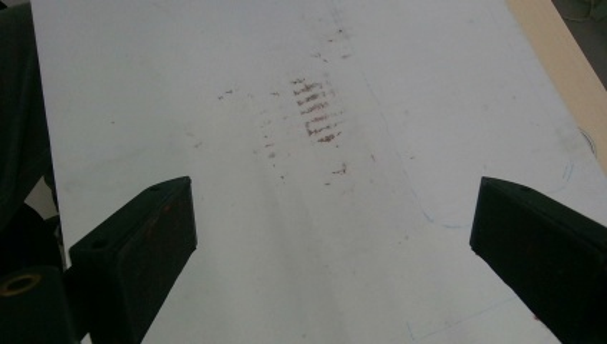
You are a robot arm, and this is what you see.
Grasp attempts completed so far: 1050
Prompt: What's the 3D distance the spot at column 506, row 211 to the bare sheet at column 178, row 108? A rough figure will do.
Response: 28 cm

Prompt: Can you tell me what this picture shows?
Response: Two dark gripper jaws are held over a whitish surface with reddish-brown scuff marks and faint blue lines, with a strip of light wood color at the upper right.

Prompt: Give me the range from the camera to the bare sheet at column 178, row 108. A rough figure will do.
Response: 29 cm

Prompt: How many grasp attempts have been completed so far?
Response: So far, 1050 grasp attempts have been completed.

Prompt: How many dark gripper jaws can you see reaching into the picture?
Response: There are two dark gripper jaws.

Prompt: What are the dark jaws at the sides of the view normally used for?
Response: They are normally used for gripping and holding objects.

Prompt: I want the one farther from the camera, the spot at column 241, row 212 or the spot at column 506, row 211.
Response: The spot at column 241, row 212

